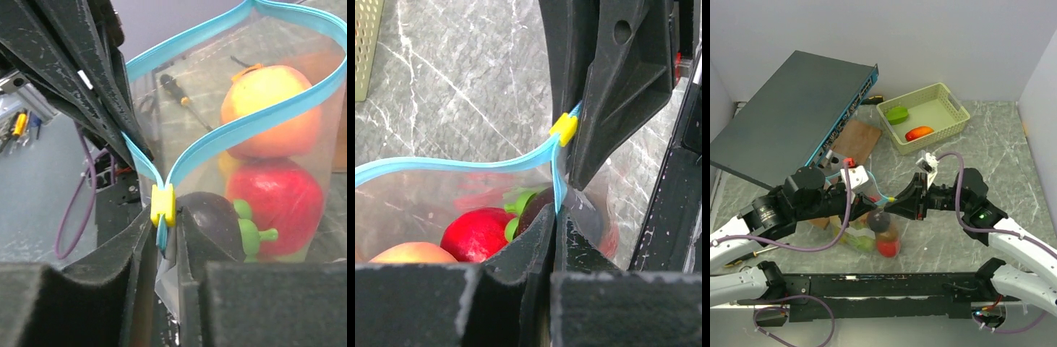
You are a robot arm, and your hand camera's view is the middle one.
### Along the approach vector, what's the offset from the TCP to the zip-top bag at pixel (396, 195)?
about 14.8 centimetres

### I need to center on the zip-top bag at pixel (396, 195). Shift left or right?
left

